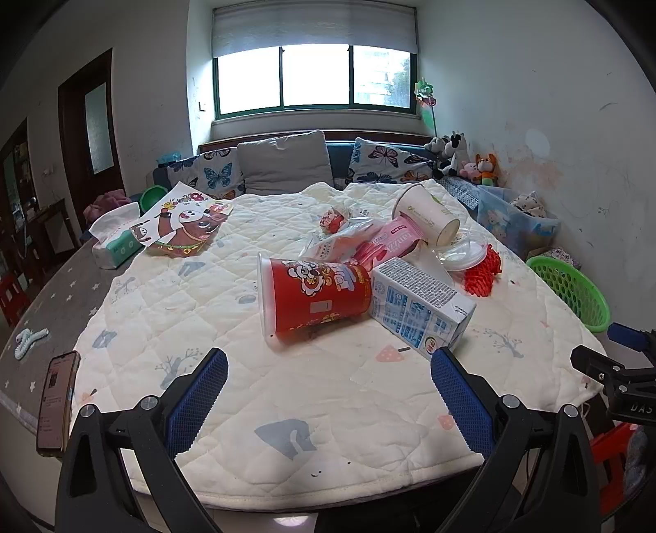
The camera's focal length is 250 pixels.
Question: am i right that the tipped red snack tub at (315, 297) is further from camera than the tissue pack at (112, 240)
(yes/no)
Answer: no

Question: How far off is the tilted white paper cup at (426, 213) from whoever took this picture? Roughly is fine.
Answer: 319 millimeters

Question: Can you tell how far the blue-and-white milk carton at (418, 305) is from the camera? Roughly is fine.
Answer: 223 millimeters

